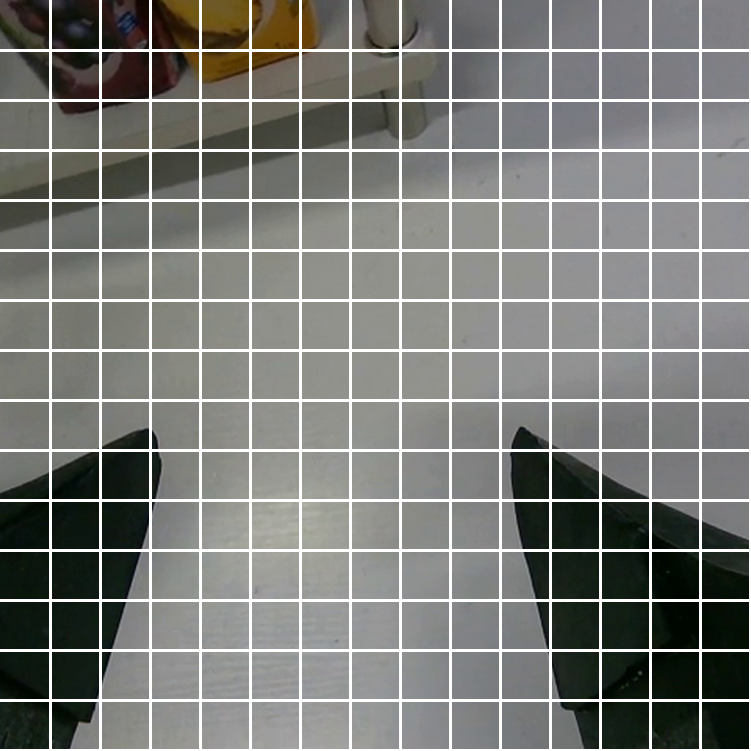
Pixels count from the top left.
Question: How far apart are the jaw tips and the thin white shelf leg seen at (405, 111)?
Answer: 269 mm

